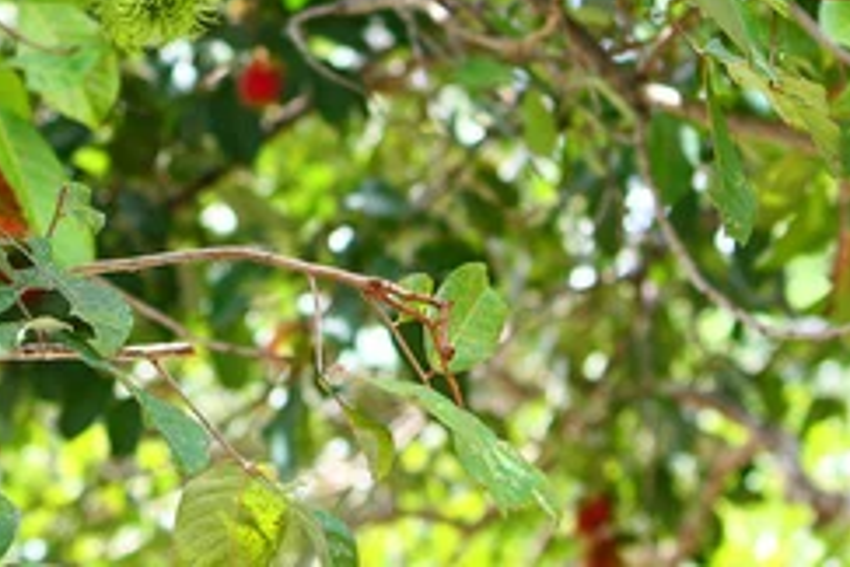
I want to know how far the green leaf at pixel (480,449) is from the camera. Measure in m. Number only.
1.27
